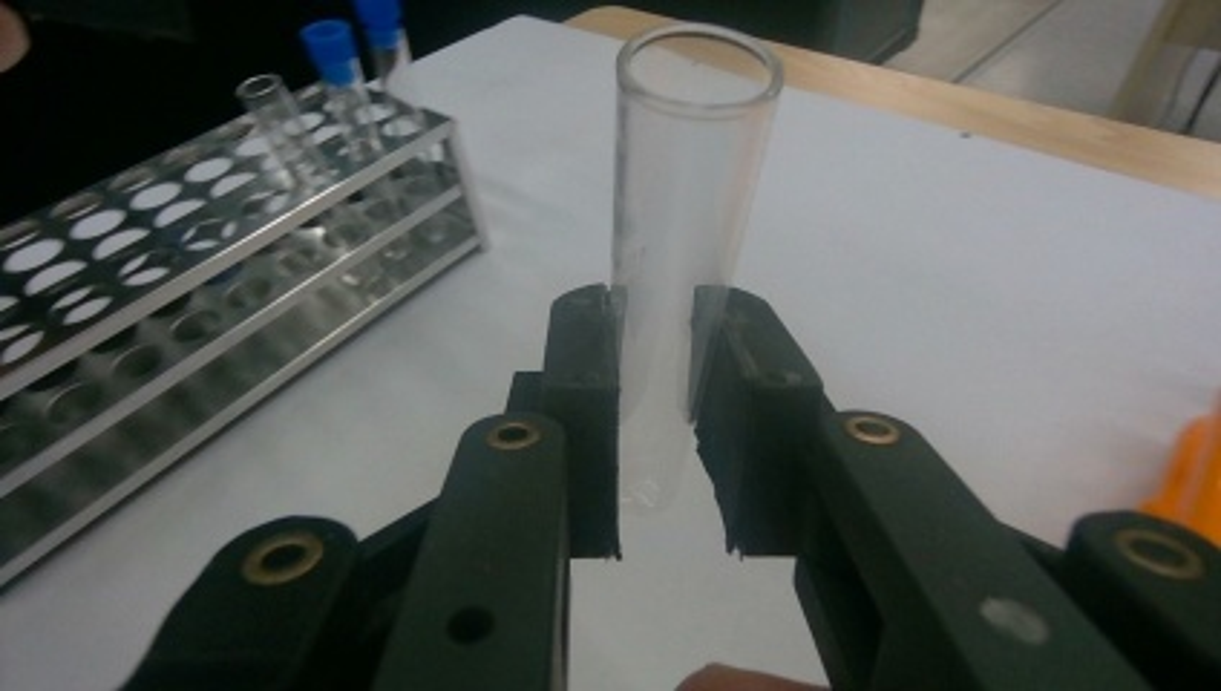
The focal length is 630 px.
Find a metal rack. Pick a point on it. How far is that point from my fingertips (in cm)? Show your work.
Where the fingertips would meet: pixel (659, 381), depth ≈ 11.2 cm
Metal rack: pixel (191, 277), depth ≈ 22.3 cm
Forward = object depth − fingertip depth = 22.3 − 11.2 = 11.1 cm
Right of the fingertips ≈ -15.9 cm
Down from the fingertips ≈ -3.1 cm
Distance = √(forward² + right² + down²) = √(11.1² + (-15.9)² + (-3.1)²) = 19.6 cm
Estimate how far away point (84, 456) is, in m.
0.232
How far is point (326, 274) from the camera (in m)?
0.263
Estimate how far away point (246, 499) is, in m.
0.238
